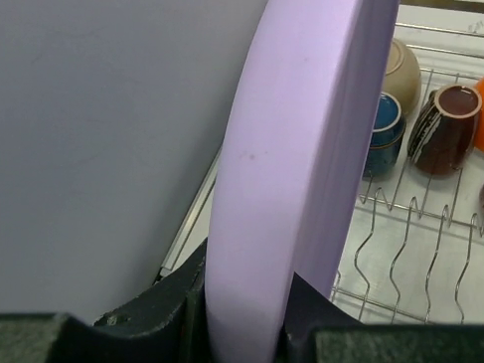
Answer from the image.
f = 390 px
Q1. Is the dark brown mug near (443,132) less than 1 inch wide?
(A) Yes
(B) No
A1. B

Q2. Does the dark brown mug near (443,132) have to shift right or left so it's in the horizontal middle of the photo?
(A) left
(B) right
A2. A

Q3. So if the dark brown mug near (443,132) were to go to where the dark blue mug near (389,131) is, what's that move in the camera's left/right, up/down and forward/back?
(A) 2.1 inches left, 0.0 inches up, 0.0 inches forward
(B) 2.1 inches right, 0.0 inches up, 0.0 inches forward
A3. A

